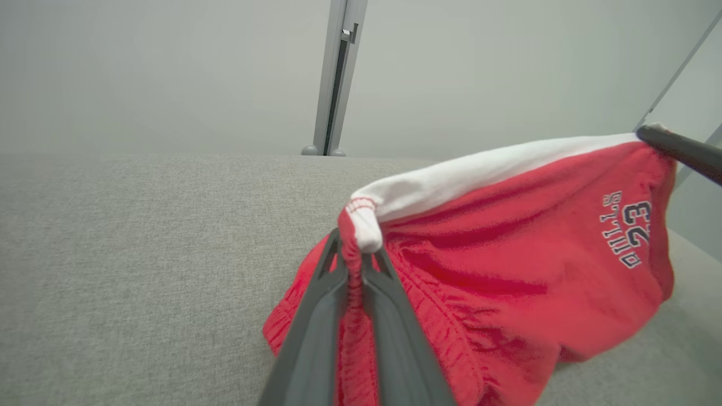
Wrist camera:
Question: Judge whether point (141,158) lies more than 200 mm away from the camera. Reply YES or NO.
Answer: YES.

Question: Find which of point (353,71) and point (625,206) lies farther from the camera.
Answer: point (353,71)

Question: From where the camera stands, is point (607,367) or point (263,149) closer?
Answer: point (607,367)

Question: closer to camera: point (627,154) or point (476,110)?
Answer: point (627,154)

